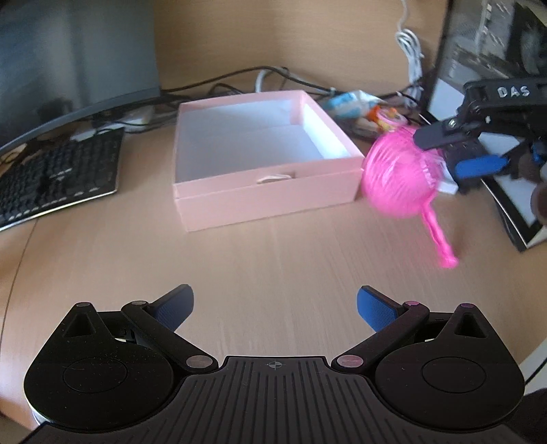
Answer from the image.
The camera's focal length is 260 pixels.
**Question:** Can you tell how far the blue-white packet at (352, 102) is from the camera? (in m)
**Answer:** 0.374

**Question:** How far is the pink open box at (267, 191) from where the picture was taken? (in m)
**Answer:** 0.255

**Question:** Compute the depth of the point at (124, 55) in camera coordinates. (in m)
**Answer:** 0.257

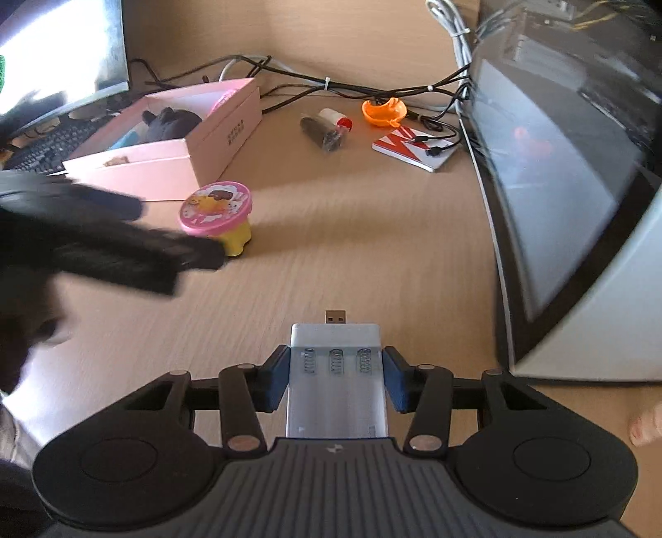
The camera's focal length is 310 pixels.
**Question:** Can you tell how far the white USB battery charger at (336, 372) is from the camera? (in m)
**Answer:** 0.123

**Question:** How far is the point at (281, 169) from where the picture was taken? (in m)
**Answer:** 0.307

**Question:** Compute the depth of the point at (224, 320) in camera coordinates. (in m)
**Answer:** 0.197

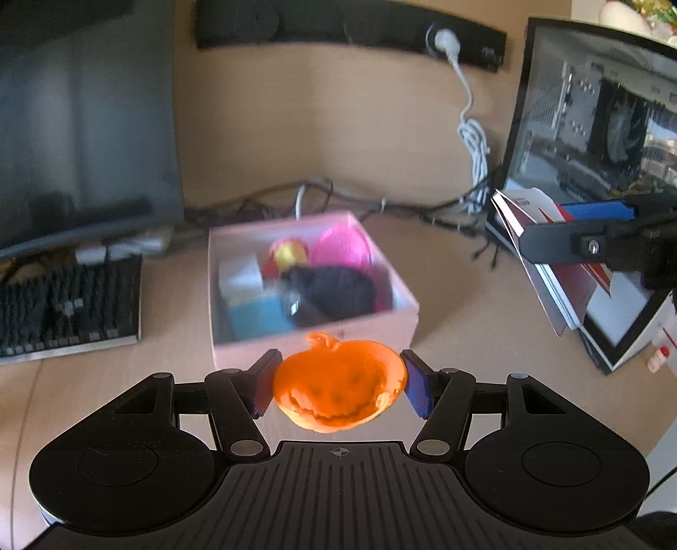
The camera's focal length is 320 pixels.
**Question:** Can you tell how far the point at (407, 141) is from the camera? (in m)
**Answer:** 0.500

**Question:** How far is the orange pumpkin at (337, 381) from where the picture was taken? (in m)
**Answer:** 0.126

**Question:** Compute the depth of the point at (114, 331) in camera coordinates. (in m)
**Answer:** 0.301

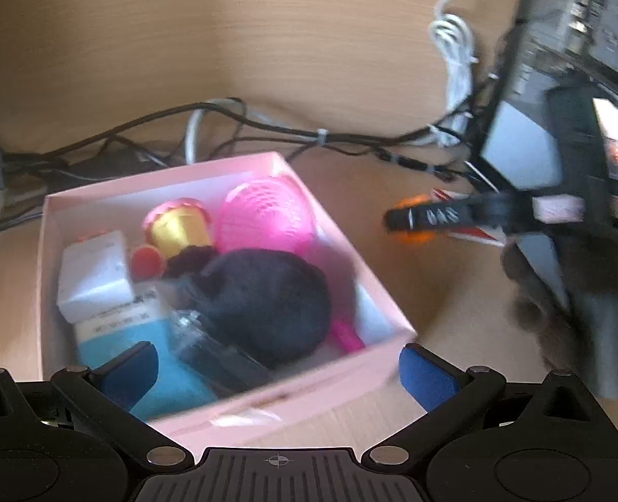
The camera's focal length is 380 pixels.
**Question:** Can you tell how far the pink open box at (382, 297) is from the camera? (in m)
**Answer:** 0.220

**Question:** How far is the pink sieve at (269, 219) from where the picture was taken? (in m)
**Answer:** 0.293

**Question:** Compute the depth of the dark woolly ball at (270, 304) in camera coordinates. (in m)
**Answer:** 0.207

